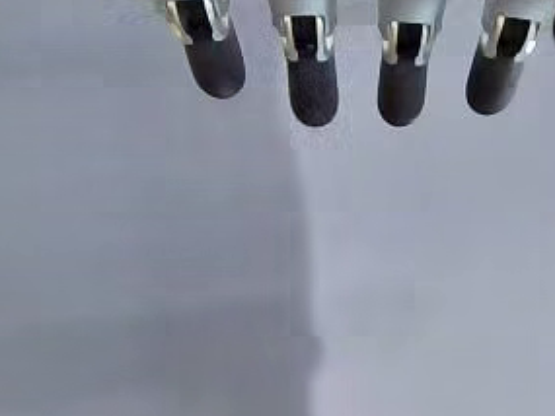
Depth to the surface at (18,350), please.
0.616 metres

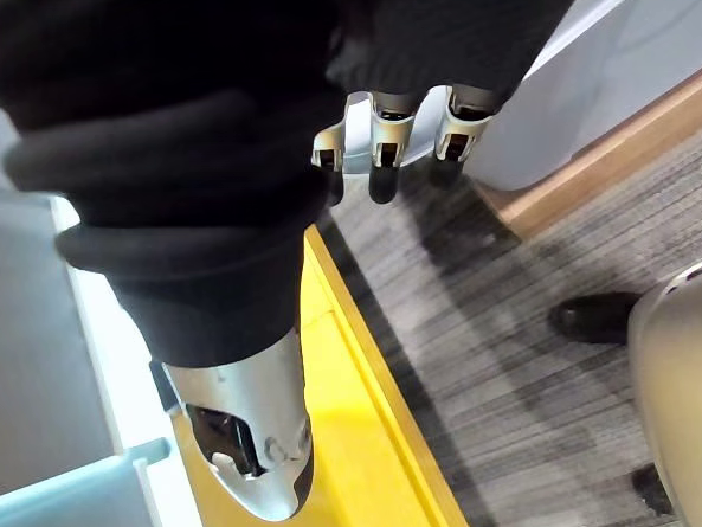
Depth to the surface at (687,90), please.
0.337 metres

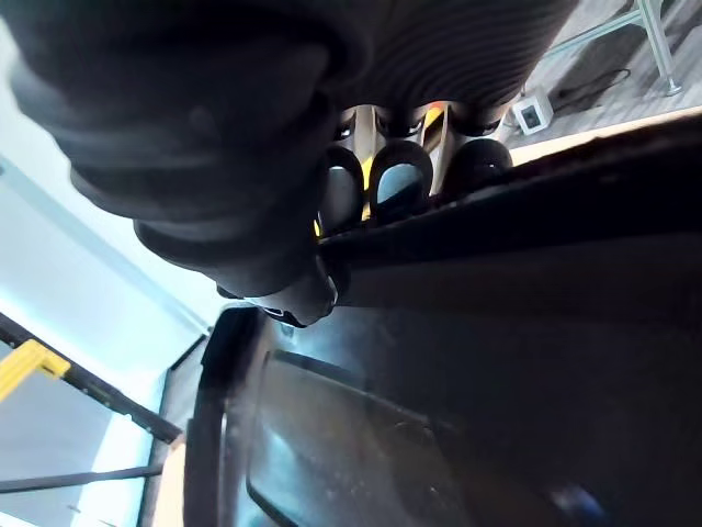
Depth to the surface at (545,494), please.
0.083 metres

